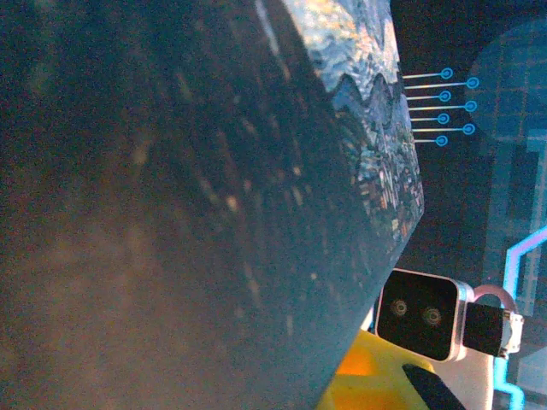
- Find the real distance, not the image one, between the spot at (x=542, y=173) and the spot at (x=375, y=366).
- ~59.9 cm
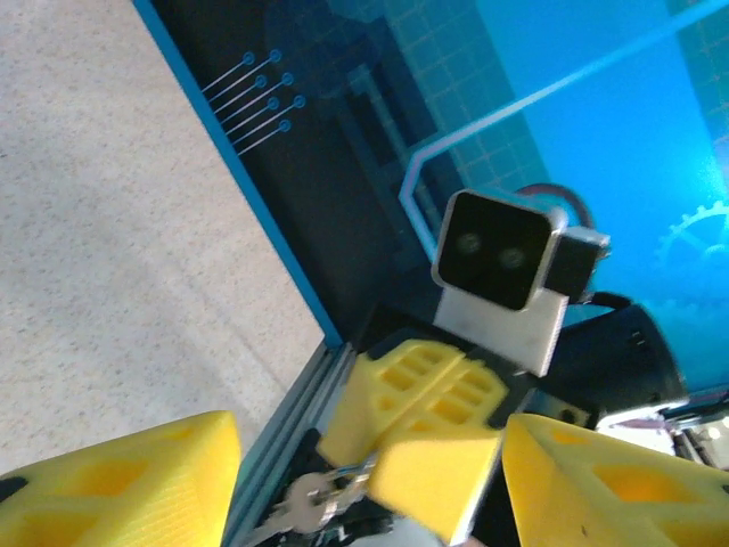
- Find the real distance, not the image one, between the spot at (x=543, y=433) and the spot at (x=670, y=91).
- ~65.2 cm
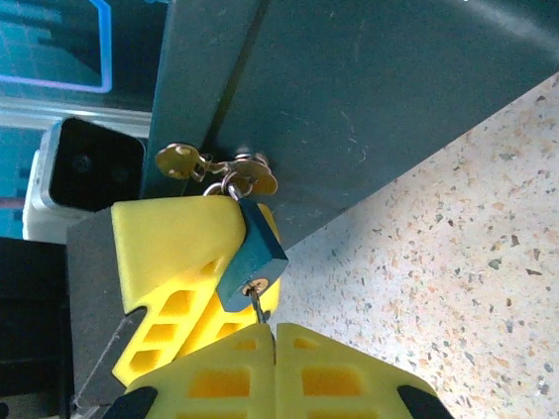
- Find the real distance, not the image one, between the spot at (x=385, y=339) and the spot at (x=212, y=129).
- ~11.8 cm
